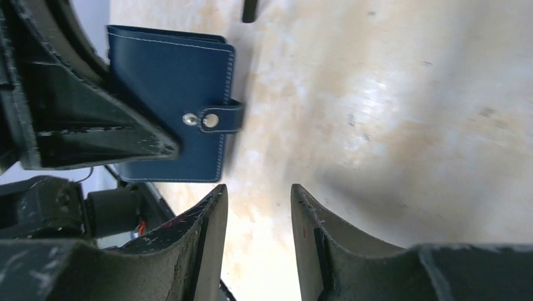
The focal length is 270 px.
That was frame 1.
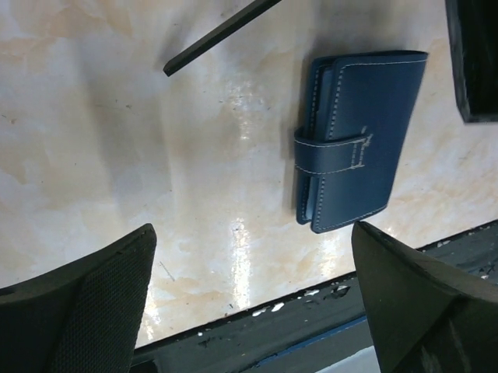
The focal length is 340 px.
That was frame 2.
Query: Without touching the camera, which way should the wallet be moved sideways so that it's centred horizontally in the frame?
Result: left
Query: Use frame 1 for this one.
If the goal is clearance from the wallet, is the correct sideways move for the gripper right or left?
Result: right
